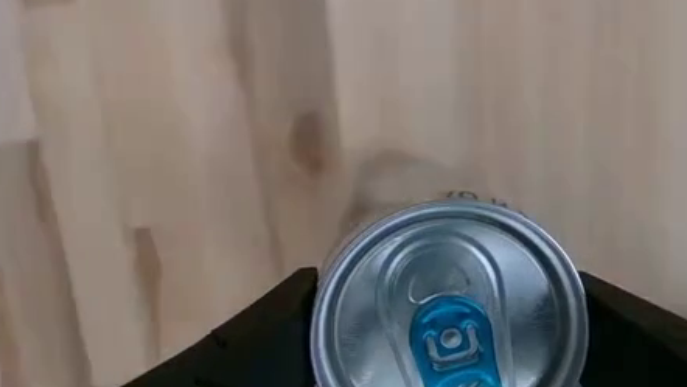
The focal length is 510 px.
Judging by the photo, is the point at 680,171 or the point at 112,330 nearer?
the point at 680,171

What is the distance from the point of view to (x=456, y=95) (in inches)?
8.35

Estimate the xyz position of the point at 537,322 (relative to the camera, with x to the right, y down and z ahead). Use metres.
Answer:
(0.037, 0.024, 0.091)

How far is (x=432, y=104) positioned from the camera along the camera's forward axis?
8.45 inches

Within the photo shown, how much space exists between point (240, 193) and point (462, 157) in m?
0.131

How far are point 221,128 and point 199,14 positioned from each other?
60 mm

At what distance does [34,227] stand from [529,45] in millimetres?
293

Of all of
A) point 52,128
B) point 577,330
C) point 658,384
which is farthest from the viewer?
point 52,128

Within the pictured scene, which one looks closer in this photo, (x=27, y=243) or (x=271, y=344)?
(x=271, y=344)

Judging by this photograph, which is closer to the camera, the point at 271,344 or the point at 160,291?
the point at 271,344

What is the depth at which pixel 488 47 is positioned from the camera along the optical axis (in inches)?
8.13

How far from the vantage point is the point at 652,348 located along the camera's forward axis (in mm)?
67

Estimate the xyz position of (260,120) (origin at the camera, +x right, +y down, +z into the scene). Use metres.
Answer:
(-0.043, -0.039, 0.279)

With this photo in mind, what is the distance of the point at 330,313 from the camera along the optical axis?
0.091m

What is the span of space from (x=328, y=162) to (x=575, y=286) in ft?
0.641

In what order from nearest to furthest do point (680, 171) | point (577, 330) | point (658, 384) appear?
1. point (658, 384)
2. point (577, 330)
3. point (680, 171)

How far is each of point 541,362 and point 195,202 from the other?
237mm

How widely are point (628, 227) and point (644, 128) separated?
0.043 metres

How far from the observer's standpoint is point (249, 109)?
0.916ft

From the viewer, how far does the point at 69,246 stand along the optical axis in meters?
0.315

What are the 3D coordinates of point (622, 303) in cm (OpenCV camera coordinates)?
(4.8, 1.9, 8.1)

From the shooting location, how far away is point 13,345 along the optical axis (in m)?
0.334

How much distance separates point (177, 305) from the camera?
0.306 meters
